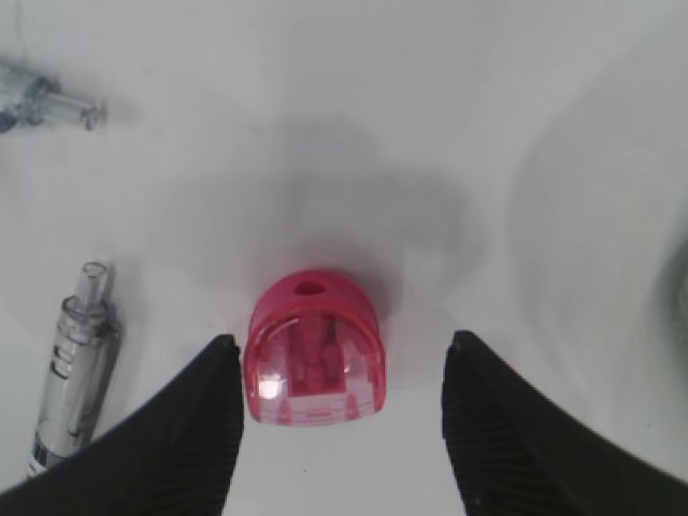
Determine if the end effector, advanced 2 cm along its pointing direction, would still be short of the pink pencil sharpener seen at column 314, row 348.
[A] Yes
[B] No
[B]
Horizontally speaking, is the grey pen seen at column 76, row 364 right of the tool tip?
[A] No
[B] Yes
[A]
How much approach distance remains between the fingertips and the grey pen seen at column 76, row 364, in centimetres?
1.5 cm.
